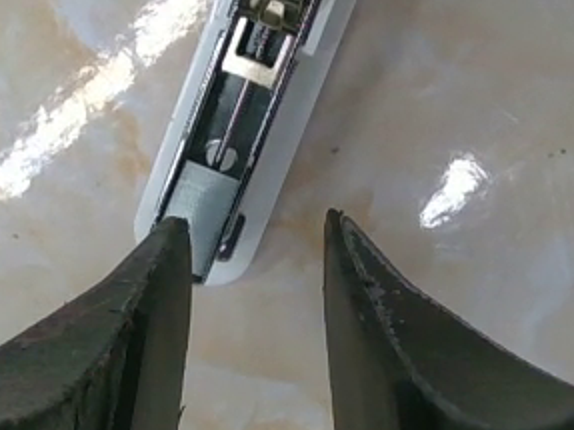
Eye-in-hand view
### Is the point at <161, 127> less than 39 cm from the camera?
Yes

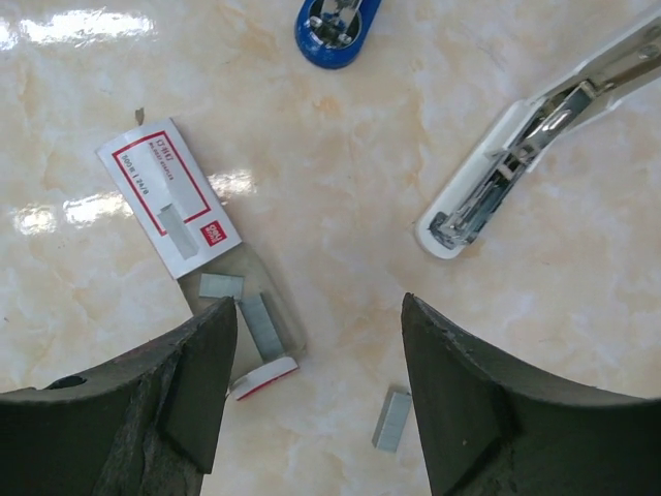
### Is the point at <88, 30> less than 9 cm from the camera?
No

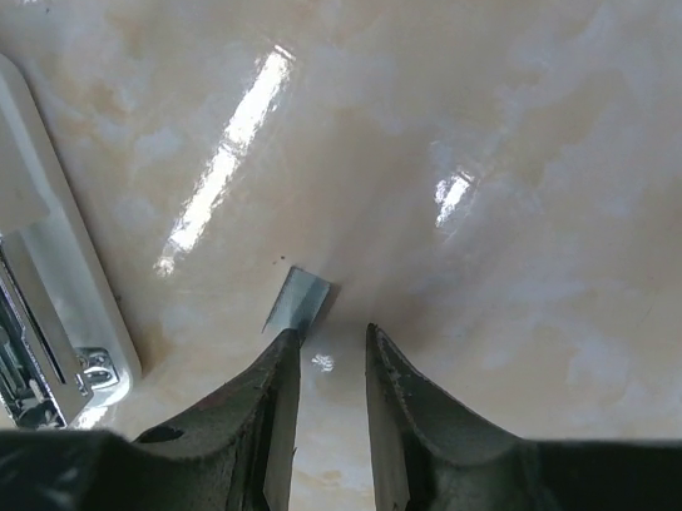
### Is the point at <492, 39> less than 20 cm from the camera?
Yes

